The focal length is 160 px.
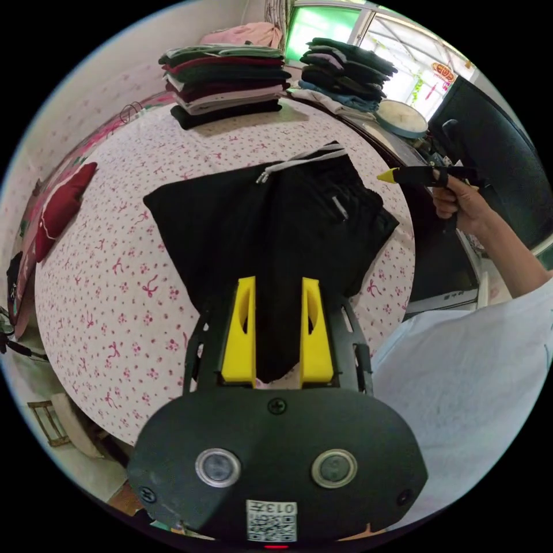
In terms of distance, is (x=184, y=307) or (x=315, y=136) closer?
(x=184, y=307)

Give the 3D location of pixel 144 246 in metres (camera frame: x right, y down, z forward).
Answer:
(-0.251, -0.066, 0.234)

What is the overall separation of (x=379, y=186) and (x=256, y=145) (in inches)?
14.56

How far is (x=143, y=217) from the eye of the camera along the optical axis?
0.248 metres

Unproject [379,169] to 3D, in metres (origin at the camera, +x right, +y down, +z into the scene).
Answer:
(0.344, -0.388, 0.417)

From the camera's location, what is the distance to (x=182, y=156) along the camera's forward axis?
30.8 centimetres

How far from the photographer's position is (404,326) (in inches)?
10.45

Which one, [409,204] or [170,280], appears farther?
[409,204]

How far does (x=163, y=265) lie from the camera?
0.232 meters

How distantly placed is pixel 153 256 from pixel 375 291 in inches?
16.18

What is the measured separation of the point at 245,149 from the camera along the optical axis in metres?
0.338

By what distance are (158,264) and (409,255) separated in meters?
0.536

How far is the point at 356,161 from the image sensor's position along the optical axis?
0.401 m

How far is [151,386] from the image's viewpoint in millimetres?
177

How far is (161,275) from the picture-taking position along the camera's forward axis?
8.95 inches

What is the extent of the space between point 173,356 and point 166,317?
6.2 cm

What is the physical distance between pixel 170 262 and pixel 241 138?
0.405 m

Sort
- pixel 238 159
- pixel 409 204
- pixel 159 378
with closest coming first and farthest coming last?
1. pixel 159 378
2. pixel 238 159
3. pixel 409 204

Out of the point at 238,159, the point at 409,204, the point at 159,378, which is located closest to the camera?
the point at 159,378

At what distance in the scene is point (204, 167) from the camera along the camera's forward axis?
30.2 cm

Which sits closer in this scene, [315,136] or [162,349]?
[162,349]

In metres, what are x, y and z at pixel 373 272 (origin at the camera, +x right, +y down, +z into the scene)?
(0.184, -0.019, 0.289)

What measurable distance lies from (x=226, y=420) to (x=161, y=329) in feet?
0.771
